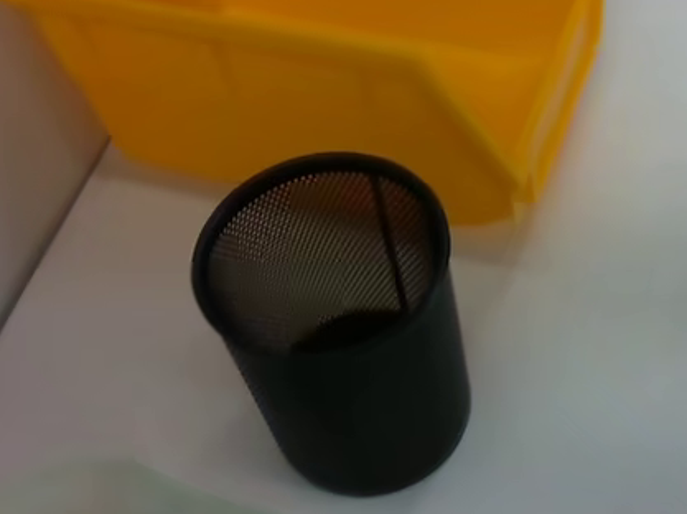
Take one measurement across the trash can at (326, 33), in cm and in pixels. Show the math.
Actual span ≈ 24.5 cm
Edges: (38, 33), (602, 33)
Apparent span = 602 - 38 = 564 px
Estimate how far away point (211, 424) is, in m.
0.402
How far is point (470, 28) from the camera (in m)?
0.493
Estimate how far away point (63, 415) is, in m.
0.412
